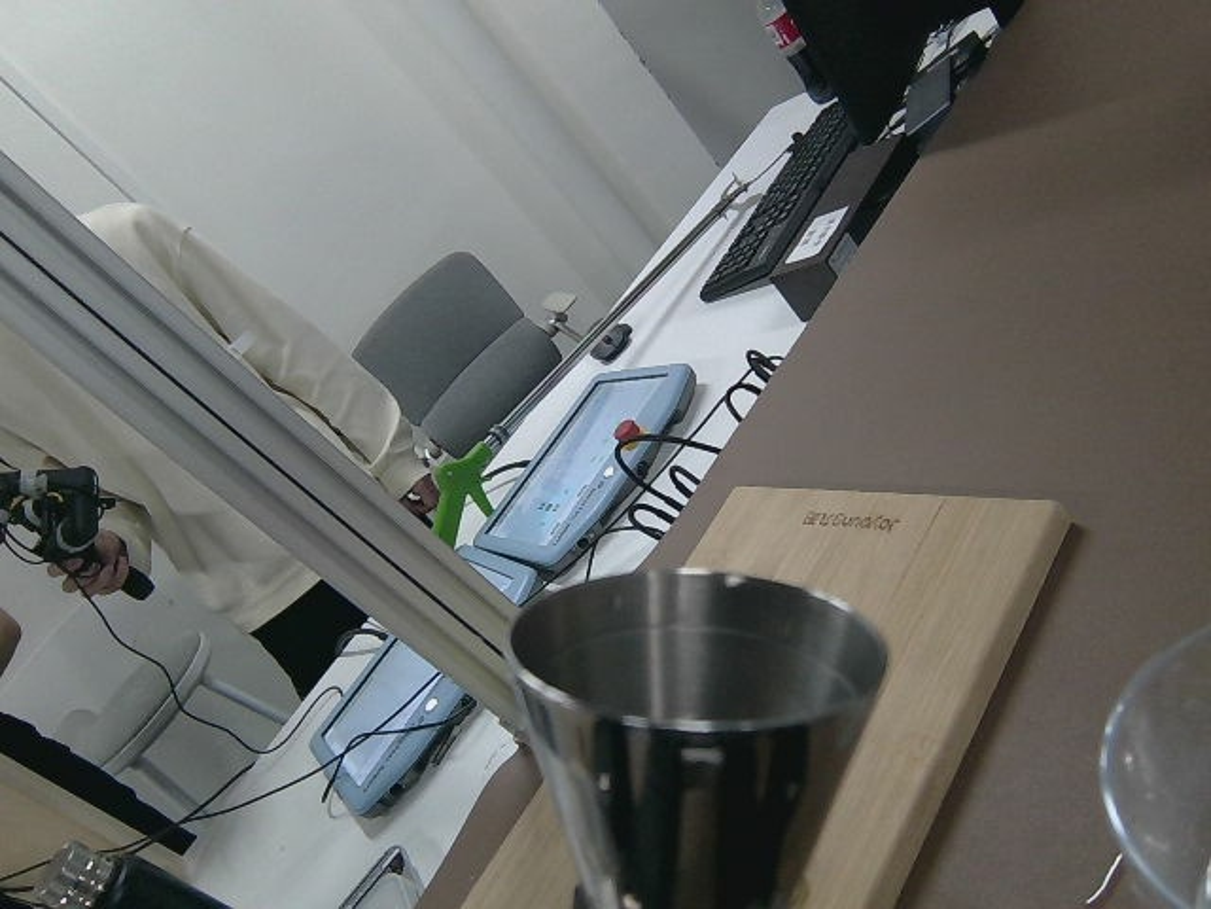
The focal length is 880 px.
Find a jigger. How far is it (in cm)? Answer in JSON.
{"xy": [712, 748], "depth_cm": 18.5}
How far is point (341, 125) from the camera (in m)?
2.49
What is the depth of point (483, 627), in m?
0.57
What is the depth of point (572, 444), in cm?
112.7
